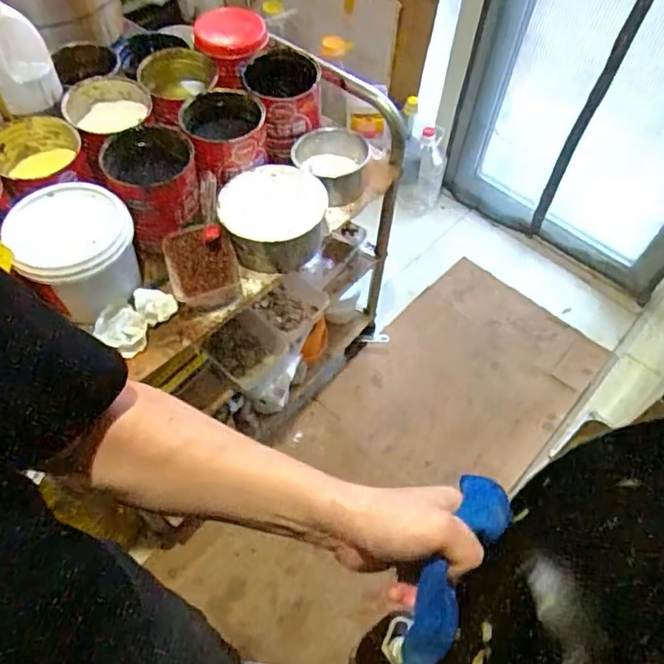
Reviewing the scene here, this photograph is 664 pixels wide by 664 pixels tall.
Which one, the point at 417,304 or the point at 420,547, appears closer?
the point at 420,547

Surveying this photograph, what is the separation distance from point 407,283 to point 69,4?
1203 mm

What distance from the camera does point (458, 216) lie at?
200.7 centimetres

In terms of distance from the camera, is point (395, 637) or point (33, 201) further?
point (395, 637)

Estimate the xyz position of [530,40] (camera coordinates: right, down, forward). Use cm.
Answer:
(61.4, -90.4, 175.6)

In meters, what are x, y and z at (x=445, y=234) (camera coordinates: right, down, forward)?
(0.396, -0.342, 1.982)

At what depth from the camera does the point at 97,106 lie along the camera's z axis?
3.304 feet

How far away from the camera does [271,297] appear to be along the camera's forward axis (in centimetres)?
132.7

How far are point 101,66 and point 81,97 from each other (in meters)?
0.112

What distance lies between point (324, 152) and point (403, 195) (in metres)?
0.975

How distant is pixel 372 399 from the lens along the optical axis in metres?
1.707

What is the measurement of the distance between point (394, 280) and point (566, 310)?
563mm

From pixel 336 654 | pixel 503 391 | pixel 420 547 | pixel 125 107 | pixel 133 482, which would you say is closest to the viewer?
pixel 420 547

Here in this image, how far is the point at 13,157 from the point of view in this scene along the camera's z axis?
0.989 meters

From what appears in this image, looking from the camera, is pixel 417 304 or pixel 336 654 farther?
pixel 417 304

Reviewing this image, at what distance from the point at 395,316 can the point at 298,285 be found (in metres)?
0.629

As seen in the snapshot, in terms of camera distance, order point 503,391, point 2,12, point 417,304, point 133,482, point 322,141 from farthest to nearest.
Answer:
1. point 417,304
2. point 503,391
3. point 322,141
4. point 2,12
5. point 133,482

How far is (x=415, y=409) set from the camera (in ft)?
5.539

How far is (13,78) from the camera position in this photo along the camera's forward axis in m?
0.906

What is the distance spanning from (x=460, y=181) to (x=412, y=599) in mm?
1778

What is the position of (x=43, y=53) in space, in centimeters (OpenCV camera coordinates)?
(-45.6, -44.0, 89.6)

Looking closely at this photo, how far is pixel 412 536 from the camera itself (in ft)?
1.296

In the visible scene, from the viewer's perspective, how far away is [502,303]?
1853 millimetres
